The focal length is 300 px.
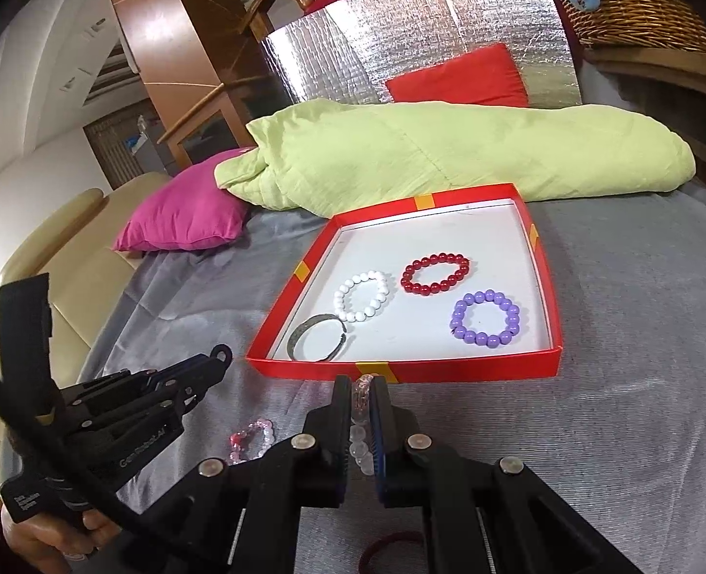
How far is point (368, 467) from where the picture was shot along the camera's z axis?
0.359ft

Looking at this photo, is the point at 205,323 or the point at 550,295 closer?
the point at 550,295

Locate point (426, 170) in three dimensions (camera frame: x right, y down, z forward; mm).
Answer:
(103, -167, 393)

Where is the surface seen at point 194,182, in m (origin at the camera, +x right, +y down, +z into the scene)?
(-0.390, -0.263, 0.635)

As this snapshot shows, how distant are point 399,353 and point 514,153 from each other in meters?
0.30

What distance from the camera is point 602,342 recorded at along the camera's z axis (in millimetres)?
159

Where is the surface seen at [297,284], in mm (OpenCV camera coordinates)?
(-66, -3, 353)

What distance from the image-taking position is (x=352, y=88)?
2.821ft

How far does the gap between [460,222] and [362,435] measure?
0.30 m

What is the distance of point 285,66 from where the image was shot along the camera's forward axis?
2.816 feet

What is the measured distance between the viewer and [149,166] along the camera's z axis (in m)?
3.46

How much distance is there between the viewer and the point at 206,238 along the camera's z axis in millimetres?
595

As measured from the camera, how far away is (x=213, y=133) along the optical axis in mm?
904

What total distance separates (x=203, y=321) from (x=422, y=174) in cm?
39.0

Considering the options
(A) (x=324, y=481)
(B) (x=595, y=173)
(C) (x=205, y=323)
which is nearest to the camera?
(A) (x=324, y=481)

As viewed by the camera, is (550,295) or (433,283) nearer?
(550,295)

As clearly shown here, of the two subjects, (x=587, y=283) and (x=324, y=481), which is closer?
(x=324, y=481)

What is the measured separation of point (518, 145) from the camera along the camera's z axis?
32.0 centimetres

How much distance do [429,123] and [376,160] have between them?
3.86 inches

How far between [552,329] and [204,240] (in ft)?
2.12

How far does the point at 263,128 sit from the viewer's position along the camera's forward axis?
52.9 centimetres

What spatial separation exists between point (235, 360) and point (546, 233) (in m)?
0.37

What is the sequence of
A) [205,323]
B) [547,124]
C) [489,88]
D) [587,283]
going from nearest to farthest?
[587,283] → [547,124] → [205,323] → [489,88]
